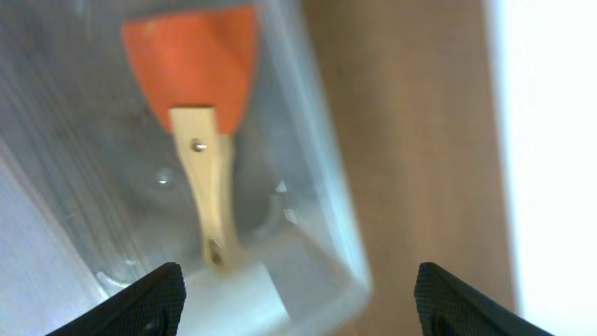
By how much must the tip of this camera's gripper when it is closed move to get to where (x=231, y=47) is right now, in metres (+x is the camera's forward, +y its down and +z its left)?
(0.084, -0.106, 0.038)

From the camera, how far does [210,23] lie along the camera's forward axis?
0.580 feet

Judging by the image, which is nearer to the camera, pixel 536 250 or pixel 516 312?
pixel 536 250

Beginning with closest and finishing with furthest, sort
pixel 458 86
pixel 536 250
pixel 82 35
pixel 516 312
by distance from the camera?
pixel 82 35, pixel 458 86, pixel 536 250, pixel 516 312

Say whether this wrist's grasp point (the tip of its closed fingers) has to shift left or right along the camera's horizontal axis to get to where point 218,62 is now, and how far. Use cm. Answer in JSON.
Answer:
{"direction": "left", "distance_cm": 4.6}

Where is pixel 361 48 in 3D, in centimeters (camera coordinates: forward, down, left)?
(26.4, -10.4, -5.8)

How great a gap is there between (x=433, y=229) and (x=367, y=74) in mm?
187

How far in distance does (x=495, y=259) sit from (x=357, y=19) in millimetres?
342

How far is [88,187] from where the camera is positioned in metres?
0.212

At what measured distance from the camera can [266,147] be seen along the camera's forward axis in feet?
0.823

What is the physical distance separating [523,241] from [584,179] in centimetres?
11.8

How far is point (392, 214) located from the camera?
12.26 inches

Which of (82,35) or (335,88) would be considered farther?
(335,88)

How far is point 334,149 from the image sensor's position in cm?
27.4

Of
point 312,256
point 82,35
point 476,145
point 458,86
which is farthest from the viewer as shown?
point 476,145

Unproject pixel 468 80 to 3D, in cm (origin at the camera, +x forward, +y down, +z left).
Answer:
(31.3, -9.0, -18.0)

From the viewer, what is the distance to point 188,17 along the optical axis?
0.178 m

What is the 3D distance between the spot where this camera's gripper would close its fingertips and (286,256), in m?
0.189

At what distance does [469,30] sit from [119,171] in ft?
1.128

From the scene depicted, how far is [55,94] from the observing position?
19.6cm

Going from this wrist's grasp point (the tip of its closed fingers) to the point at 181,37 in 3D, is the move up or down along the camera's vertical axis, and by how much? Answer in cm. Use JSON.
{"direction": "up", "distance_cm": 11.3}

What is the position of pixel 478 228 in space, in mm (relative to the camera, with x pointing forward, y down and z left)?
(361, 74, -219)

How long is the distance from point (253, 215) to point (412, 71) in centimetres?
20.0

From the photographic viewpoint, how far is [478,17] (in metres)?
0.303

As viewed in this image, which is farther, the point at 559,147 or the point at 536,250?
the point at 536,250

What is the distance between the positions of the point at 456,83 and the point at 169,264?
320 mm

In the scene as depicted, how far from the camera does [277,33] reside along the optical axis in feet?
0.779
